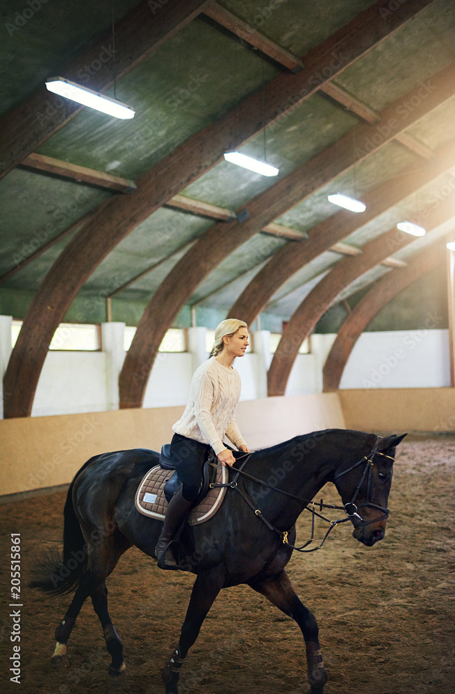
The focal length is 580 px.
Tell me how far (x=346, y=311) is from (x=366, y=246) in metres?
3.56

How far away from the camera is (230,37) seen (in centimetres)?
650

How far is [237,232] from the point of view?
34.0 feet

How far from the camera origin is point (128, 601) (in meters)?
4.54

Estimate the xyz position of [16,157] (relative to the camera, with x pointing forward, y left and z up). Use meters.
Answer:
(6.22, 2.28, 2.05)

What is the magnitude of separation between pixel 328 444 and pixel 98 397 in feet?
28.4

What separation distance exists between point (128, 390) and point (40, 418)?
236cm

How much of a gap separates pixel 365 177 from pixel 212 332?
5.20 metres

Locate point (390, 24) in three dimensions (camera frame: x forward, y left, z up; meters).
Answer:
(6.92, -1.96, 3.87)

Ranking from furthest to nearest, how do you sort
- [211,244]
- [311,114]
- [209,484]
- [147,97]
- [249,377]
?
[249,377], [211,244], [311,114], [147,97], [209,484]

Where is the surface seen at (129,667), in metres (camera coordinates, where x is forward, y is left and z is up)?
(3.38, 0.57, -1.88)

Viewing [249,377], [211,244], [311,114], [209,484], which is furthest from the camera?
[249,377]

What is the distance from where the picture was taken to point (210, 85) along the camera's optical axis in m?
7.26

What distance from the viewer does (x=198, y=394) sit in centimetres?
312

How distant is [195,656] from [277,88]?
267 inches

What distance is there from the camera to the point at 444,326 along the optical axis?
16234 mm

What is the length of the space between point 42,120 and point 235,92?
109 inches

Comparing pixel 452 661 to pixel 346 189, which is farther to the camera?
pixel 346 189

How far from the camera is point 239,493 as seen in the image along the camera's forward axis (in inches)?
123

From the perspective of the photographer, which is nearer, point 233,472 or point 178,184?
point 233,472

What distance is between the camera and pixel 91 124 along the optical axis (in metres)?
6.96

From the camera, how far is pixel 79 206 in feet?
27.7

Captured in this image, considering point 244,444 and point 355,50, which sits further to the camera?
point 355,50
